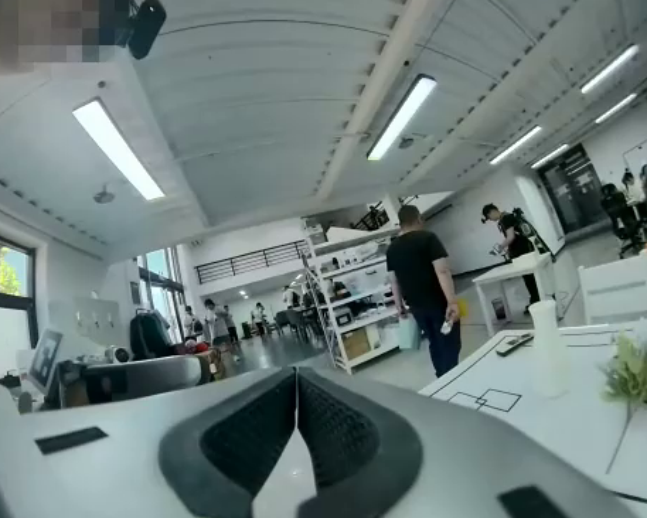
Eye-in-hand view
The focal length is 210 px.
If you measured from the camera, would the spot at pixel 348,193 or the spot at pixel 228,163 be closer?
spot at pixel 228,163

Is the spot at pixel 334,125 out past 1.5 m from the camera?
yes

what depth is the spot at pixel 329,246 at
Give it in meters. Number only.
3.20

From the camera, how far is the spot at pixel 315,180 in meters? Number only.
3.30

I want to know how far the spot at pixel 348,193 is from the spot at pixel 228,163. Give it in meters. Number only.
2.40

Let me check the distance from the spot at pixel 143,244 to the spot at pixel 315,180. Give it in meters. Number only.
2.95

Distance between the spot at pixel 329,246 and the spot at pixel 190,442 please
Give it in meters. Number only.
3.16

